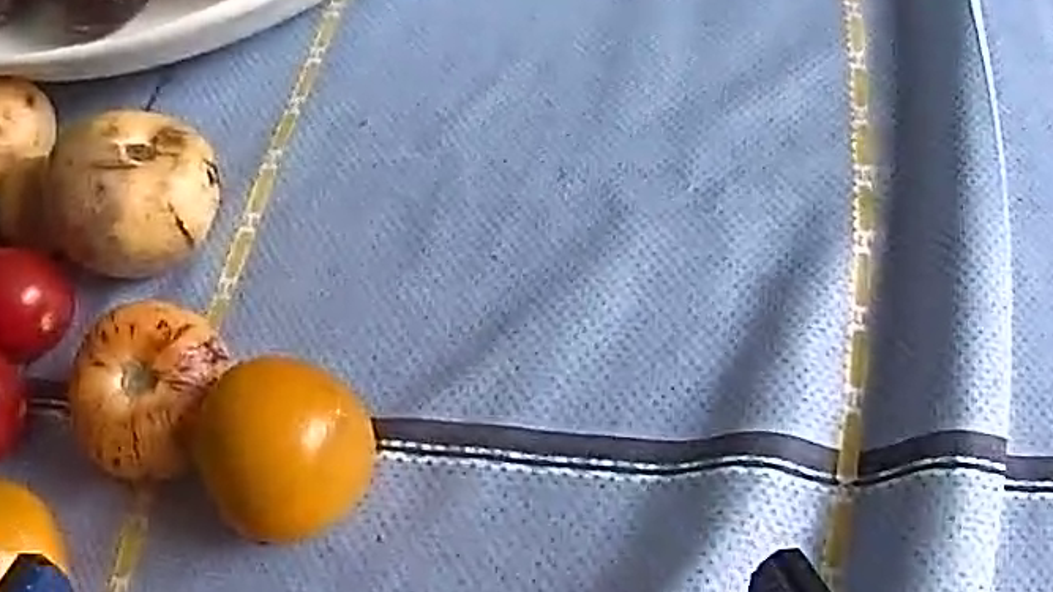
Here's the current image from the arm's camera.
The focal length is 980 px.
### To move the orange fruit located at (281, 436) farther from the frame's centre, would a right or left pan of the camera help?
right

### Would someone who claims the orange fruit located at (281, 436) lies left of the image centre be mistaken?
no

